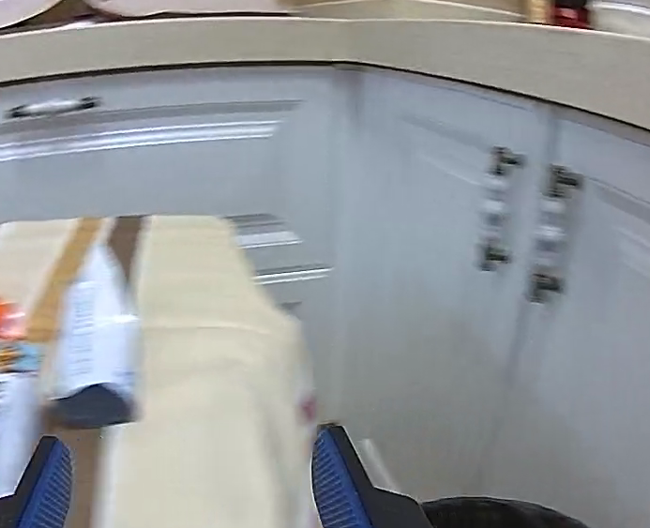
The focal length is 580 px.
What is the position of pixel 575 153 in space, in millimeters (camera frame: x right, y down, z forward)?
(209, -91, 437)

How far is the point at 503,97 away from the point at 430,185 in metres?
0.17

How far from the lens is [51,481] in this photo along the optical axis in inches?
3.69

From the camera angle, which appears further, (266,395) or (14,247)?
(14,247)

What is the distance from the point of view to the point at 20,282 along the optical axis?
34.3cm

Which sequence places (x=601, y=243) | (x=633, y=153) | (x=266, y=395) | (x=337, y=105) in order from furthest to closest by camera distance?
(x=337, y=105) > (x=601, y=243) > (x=633, y=153) > (x=266, y=395)

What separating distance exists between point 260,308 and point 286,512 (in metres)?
0.16

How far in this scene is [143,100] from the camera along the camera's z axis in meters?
0.69

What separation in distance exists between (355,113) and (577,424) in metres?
0.52

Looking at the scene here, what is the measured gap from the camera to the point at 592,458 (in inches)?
17.06

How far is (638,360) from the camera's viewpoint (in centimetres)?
39.0

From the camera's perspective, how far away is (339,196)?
0.85m

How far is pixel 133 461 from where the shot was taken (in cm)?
20.0

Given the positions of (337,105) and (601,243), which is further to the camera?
(337,105)

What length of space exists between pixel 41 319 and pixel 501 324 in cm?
42.6

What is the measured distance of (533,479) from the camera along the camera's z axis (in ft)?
1.67

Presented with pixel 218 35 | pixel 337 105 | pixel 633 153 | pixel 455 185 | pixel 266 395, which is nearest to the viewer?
pixel 266 395

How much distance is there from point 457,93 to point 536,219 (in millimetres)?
167

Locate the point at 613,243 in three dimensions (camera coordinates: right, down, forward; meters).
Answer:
(0.228, -0.019, 0.410)

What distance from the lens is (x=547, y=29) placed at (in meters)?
0.40

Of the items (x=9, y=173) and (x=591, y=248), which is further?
(x=9, y=173)

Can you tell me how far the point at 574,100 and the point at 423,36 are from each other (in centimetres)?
22.9

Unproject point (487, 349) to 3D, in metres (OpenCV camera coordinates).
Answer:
(0.171, 0.084, 0.579)
